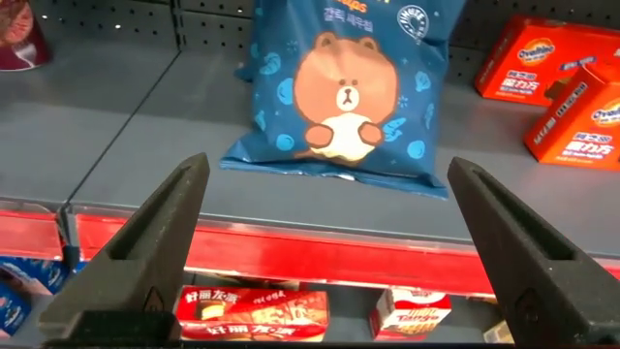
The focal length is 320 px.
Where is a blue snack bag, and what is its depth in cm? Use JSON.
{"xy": [347, 66], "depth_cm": 24.9}
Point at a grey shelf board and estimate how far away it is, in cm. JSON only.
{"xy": [192, 119], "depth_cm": 34.2}
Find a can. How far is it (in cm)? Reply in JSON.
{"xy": [24, 52], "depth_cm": 36.1}
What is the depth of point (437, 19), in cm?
28.1
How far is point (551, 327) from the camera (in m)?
0.073
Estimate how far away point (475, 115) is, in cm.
42.8
